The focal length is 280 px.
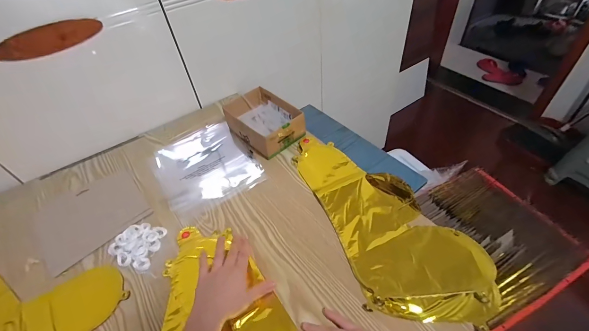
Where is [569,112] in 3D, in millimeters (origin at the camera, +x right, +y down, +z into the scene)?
(1565, -303, 1613)

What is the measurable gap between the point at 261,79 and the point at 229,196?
1.771 ft

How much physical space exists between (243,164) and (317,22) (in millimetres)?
568

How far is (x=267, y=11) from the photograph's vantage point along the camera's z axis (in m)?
0.869

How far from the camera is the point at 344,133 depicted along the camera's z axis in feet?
2.357

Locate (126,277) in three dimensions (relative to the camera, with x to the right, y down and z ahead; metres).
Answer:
(-0.292, 0.196, 0.494)

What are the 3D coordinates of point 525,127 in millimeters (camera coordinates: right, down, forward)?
(1381, -227, 1691)

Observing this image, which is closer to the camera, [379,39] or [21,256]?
[21,256]

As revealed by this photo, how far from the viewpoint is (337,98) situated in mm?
1785

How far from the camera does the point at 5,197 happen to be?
65.3cm

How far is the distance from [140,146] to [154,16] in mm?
317

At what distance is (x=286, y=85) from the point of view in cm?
102.0

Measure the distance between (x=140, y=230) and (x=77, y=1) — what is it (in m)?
0.521

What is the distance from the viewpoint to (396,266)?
46.4cm

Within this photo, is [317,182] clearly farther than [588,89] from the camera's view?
No

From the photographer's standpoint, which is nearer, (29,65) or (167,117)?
(29,65)

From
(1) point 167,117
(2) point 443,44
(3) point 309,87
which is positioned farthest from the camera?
(2) point 443,44

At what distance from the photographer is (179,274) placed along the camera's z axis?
48.9 cm

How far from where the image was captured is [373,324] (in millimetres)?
415

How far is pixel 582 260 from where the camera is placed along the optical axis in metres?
0.739

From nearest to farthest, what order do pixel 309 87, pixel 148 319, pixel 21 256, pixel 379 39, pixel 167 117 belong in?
1. pixel 148 319
2. pixel 21 256
3. pixel 167 117
4. pixel 309 87
5. pixel 379 39

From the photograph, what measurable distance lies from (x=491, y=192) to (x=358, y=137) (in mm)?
500

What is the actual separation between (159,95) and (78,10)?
25.7cm
